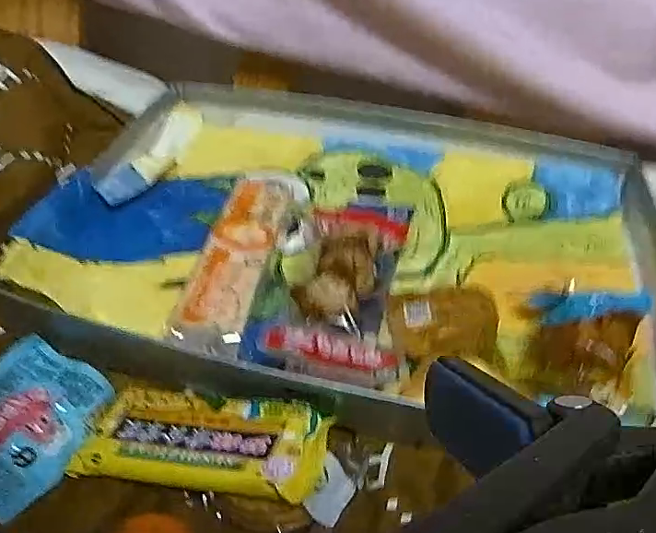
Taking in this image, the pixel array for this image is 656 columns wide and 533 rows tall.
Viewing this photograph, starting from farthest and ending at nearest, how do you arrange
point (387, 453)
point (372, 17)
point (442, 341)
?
point (372, 17), point (442, 341), point (387, 453)

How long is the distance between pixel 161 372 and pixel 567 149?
328 mm

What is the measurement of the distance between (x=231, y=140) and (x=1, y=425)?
29.1 centimetres

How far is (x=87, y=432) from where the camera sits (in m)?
0.29

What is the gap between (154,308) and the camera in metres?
0.36

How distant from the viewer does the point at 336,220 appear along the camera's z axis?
0.39m

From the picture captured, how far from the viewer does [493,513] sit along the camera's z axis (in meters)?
0.07

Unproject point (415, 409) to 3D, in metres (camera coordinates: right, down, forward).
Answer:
(0.039, 0.062, 0.293)

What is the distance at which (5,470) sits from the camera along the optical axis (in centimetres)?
25.5

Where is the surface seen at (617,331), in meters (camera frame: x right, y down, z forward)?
(0.150, 0.036, 0.332)

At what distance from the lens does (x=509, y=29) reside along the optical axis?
0.47m

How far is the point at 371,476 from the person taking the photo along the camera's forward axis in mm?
292

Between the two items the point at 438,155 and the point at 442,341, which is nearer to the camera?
the point at 442,341

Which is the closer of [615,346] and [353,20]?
[615,346]

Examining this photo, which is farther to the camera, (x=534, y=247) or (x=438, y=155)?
(x=438, y=155)

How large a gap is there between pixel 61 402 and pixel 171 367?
0.05 metres

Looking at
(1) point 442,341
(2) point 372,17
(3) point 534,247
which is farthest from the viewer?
(2) point 372,17

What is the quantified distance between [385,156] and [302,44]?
4.13 inches

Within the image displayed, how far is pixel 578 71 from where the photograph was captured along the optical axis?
1.548ft

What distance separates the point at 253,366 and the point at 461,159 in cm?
26.1

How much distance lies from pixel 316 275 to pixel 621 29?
1.006 feet

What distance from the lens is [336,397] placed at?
293mm

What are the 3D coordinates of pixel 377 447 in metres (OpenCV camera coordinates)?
(0.024, 0.082, 0.305)
